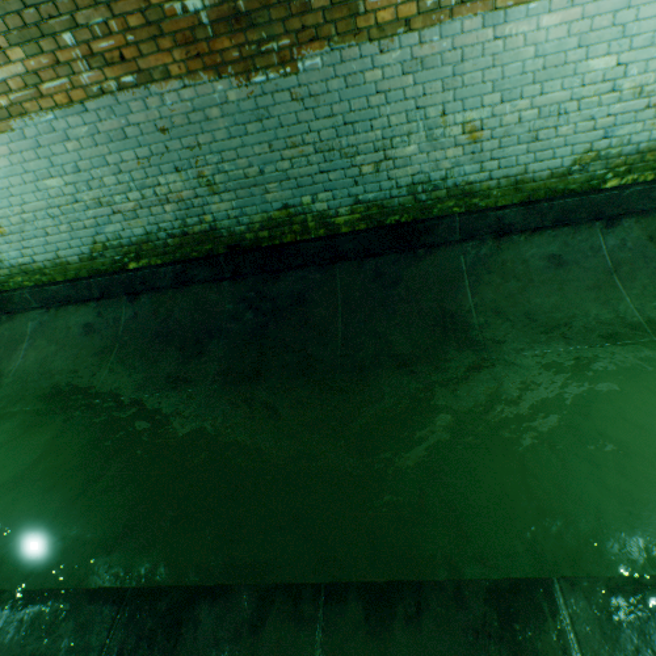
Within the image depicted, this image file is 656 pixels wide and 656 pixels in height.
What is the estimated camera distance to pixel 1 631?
8.56 ft

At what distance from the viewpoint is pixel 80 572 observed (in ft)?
9.64

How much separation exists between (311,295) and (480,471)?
92.8 inches

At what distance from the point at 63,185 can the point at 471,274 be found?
414 cm

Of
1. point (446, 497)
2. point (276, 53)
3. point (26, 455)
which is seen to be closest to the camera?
point (446, 497)

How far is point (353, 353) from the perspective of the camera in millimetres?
3810

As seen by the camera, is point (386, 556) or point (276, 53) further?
point (276, 53)

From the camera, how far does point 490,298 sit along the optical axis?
3.87 meters

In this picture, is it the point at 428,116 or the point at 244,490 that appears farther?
the point at 428,116

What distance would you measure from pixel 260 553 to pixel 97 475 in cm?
173

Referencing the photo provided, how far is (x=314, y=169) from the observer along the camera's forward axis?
4.01m

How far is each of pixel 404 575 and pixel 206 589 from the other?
1.20 metres

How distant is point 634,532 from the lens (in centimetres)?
233

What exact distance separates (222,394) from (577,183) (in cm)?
387

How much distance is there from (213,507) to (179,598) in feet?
2.14

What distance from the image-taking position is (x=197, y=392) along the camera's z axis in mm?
3958

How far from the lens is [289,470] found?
318 centimetres

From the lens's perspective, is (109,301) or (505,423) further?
(109,301)

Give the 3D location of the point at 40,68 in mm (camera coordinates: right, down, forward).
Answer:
(-2394, -2155, 3605)

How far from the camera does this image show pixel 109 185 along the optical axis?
4.26 metres

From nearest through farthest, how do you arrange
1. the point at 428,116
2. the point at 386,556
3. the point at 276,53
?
the point at 386,556
the point at 276,53
the point at 428,116

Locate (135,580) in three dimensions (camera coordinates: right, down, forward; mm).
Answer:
(-1279, 1687, 2803)

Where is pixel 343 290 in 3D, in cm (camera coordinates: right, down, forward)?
(16, -38, 430)
